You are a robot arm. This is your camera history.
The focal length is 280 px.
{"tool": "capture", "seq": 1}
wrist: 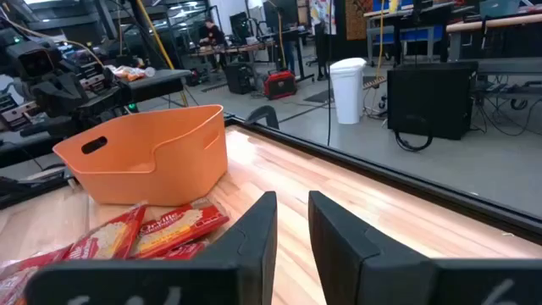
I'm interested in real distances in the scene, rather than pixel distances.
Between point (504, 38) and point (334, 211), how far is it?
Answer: The segment joining point (334, 211) and point (504, 38) has a length of 2.72 metres.
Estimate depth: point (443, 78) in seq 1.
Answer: Seen from the camera, point (443, 78) in seq 1 lies at a depth of 1.92 metres.
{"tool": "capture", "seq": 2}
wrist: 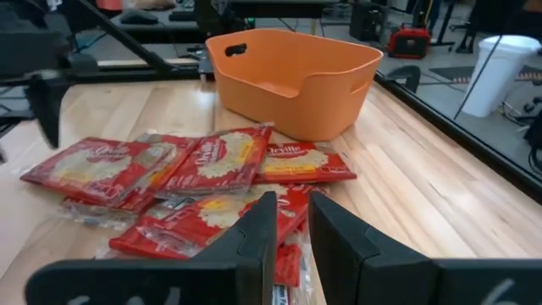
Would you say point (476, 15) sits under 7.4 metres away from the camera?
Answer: yes
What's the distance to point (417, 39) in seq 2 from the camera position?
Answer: Seen from the camera, point (417, 39) in seq 2 lies at a depth of 3.38 metres.
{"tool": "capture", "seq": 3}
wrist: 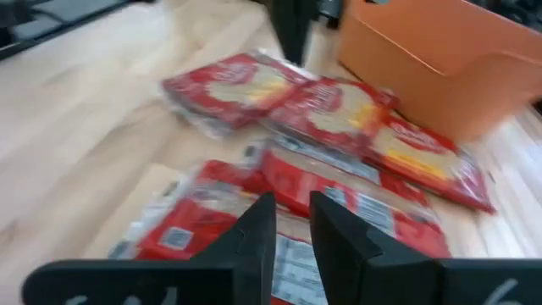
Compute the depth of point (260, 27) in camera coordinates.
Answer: The estimated depth of point (260, 27) from the camera is 0.48 metres.
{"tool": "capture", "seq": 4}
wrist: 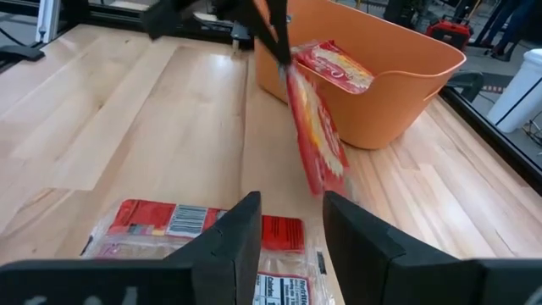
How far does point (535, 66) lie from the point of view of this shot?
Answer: The photo places point (535, 66) at a depth of 1.90 metres.
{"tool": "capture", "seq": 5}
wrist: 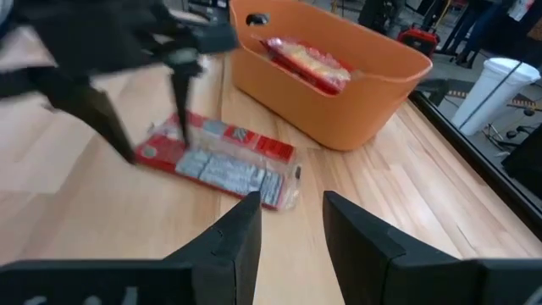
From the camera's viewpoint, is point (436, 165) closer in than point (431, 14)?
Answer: yes
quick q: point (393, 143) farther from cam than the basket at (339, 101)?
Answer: yes
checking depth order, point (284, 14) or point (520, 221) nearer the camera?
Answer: Between point (284, 14) and point (520, 221), the one more in the foreground is point (520, 221).
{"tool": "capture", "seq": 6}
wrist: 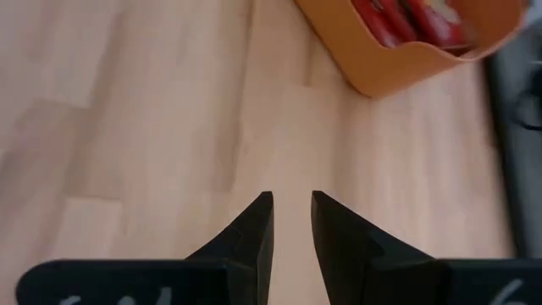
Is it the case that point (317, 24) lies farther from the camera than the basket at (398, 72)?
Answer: yes
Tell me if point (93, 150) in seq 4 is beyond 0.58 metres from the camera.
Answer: no
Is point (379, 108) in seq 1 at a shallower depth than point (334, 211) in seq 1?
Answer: no
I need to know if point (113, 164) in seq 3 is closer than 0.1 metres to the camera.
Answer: no
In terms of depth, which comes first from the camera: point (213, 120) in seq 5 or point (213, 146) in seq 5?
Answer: Of the two, point (213, 120) in seq 5 and point (213, 146) in seq 5, the one nearest the camera is point (213, 146) in seq 5.
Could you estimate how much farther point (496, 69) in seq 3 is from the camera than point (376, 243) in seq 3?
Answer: The distance from the camera to point (496, 69) in seq 3 exceeds that to point (376, 243) in seq 3 by 0.21 metres.
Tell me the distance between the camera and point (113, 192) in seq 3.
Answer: The estimated depth of point (113, 192) in seq 3 from the camera is 0.20 metres.
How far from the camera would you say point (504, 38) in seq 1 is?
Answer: The photo places point (504, 38) in seq 1 at a depth of 2.00 metres.
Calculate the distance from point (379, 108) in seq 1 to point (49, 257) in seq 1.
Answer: Going straight from point (379, 108) in seq 1 to point (49, 257) in seq 1 covers 2.96 metres.
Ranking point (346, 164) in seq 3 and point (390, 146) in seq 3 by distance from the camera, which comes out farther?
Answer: Checking point (346, 164) in seq 3 against point (390, 146) in seq 3, the farther from the camera turns out to be point (390, 146) in seq 3.
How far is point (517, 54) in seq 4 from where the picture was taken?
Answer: Point (517, 54) in seq 4 appears at a camera distance of 3.66 metres.
